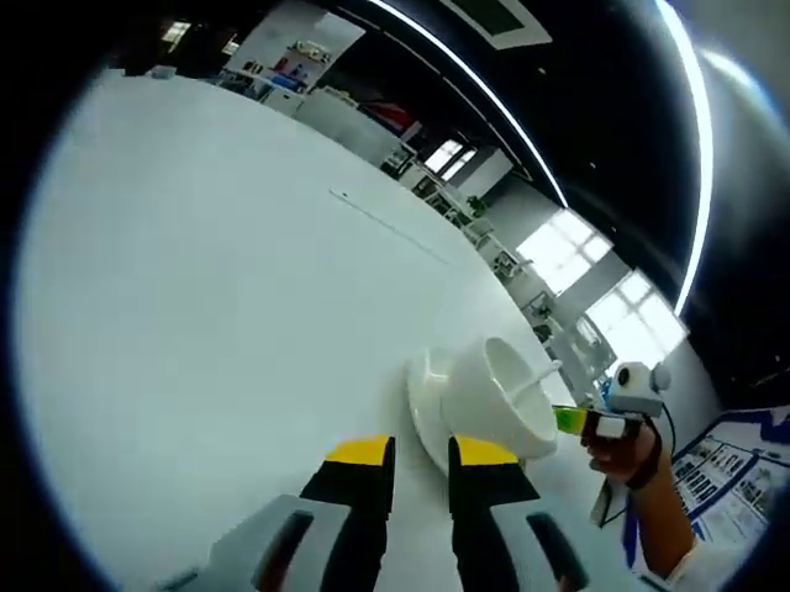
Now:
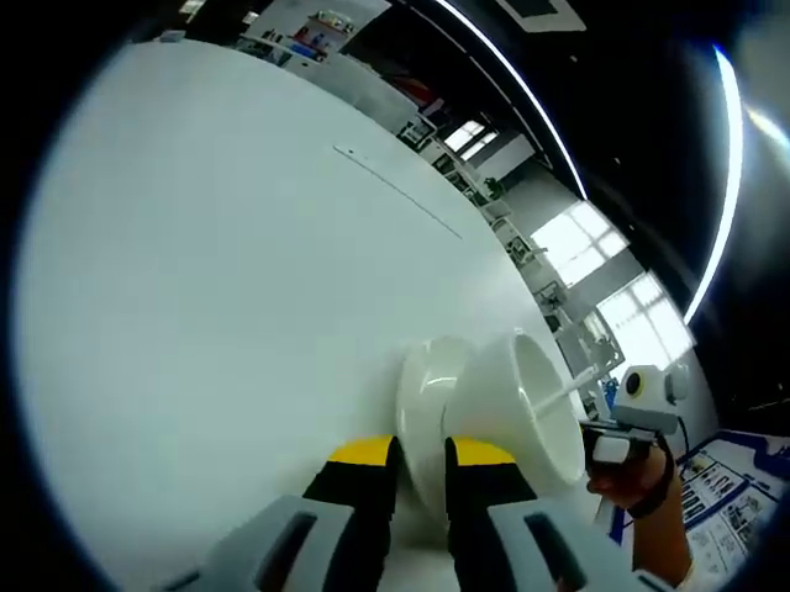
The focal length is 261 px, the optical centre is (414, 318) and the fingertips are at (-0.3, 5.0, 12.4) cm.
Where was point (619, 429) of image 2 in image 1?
[613, 413]
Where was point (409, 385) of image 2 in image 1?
[414, 390]
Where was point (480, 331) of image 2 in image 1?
[471, 341]
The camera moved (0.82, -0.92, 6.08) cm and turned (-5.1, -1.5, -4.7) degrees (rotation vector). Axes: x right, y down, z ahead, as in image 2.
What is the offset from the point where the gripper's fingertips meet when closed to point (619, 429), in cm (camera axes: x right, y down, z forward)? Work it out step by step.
Match in image 1: (613, 413)
Lens distortion: too large to triangulate
Depth ≈ 16.9 cm
Right of the camera ≈ 19.0 cm
Down from the camera ≈ 10.3 cm
From the fingertips = (right, down, depth) - fingertips = (19.0, 10.3, 16.9) - (-0.3, 5.0, 12.4) = (19.3, 5.3, 4.5) cm
If I closed now, would that point be between the fingertips? no
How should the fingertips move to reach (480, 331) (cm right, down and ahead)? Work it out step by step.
Match in image 1: (471, 341)
Lens distortion: small
With the camera's turn undone = (471, 341) rotated by (5.1, 1.5, 4.7) degrees = (477, 323)
Shift in y = 323 - 331 = -8 px, too small to triangulate
Depth ≈ 29.6 cm
Right of the camera ≈ 7.7 cm
Down from the camera ≈ 1.4 cm
From the fingertips = (right, down, depth) - fingertips = (7.7, 1.4, 29.6) - (-0.3, 5.0, 12.4) = (8.0, -3.6, 17.2) cm
If I closed now, would that point be between the fingertips? no
